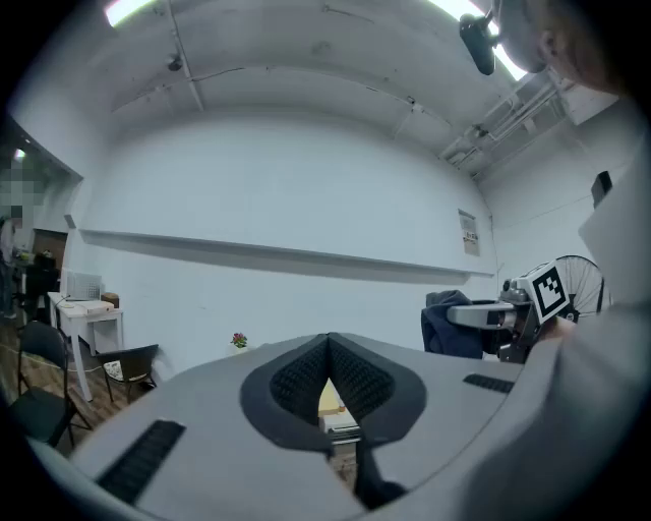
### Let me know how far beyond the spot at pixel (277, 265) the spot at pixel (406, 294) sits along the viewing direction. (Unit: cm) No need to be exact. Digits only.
18

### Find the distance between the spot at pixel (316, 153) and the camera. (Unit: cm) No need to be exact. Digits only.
120

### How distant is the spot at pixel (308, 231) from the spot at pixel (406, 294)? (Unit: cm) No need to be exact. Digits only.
106

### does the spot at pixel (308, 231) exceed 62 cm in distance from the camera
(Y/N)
Y

